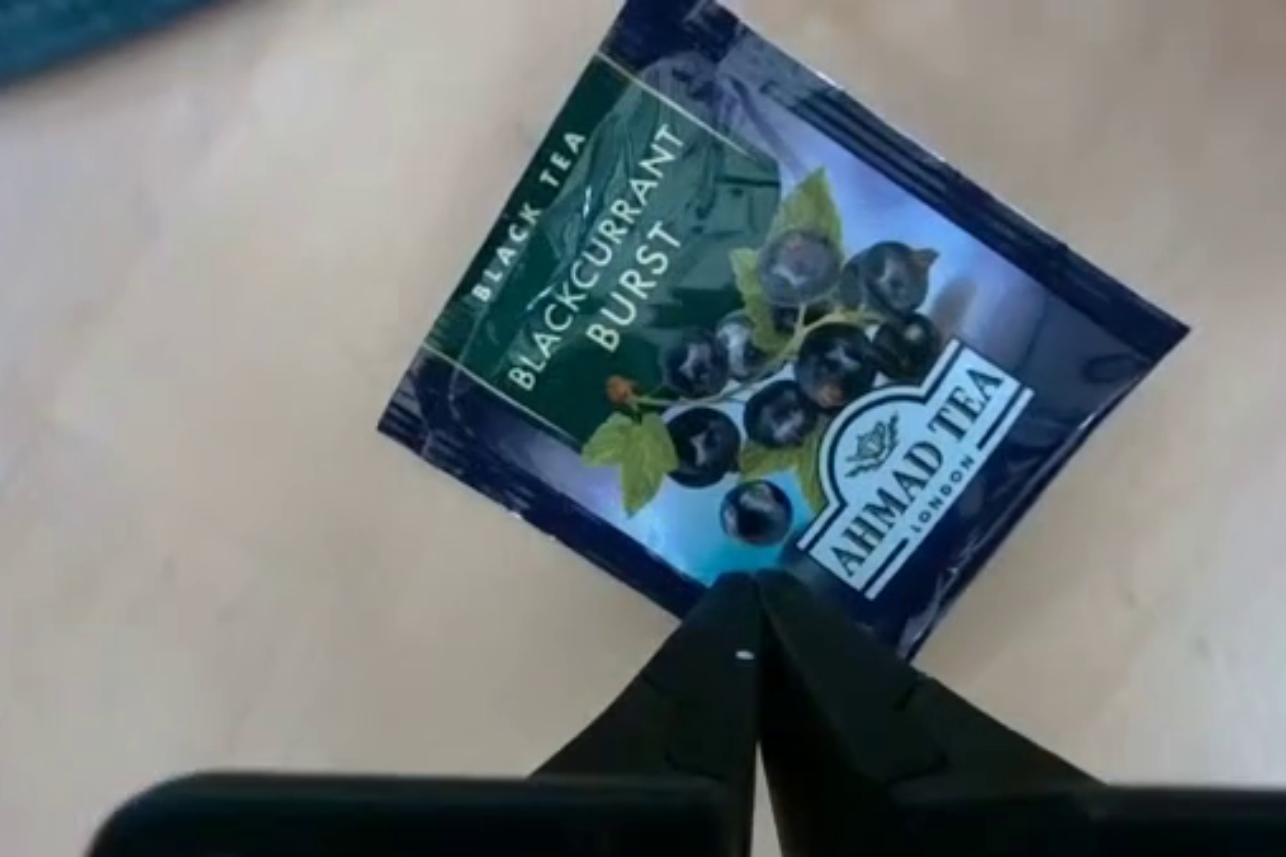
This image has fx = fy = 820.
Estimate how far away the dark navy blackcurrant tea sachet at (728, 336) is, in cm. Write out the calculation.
Real span ≈ 7.1 cm
Endpoints: (514, 193), (1010, 524)
Span in the image = √((1010 - 514)² + (524 - 193)²) = 596 px
Depth = focal length · real span / span in the image = 820 · 7.1 / 596 = 9.8 cm
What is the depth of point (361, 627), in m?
0.101
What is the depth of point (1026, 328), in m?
0.096
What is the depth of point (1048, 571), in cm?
9.8
